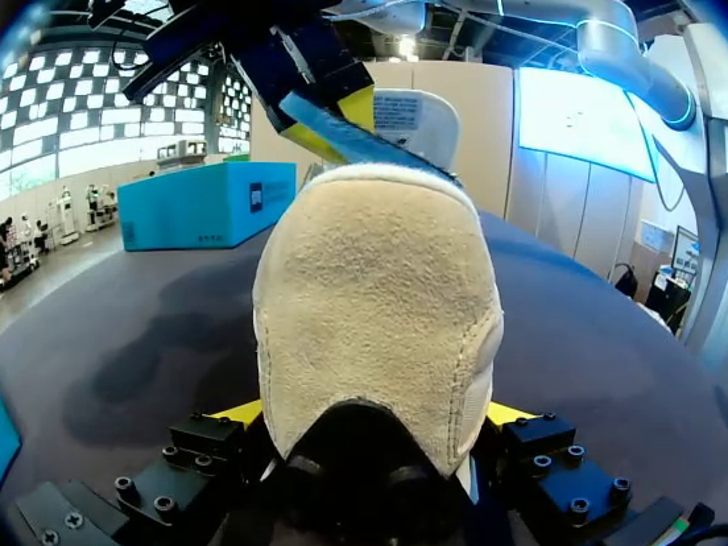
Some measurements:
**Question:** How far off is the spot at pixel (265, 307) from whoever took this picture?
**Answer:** Its depth is about 7.6 cm.

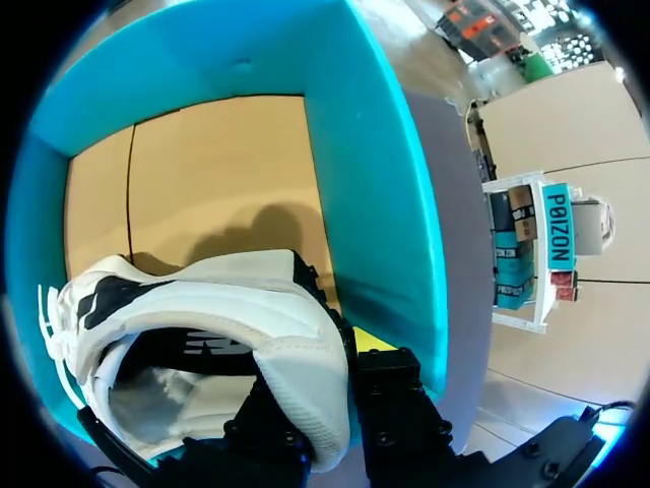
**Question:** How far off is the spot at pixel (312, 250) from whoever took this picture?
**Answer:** Its depth is about 20.7 cm.

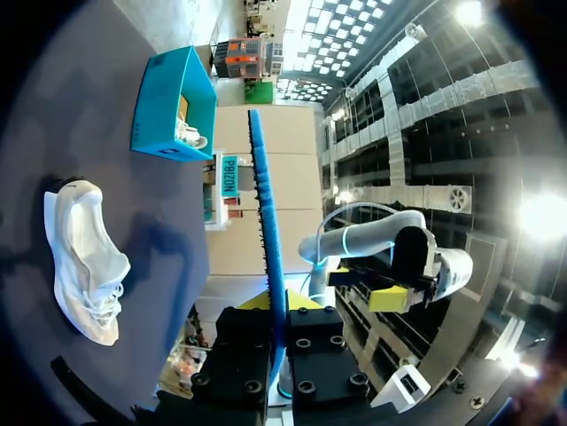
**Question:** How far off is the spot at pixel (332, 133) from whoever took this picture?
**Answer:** Its depth is about 734.7 cm.

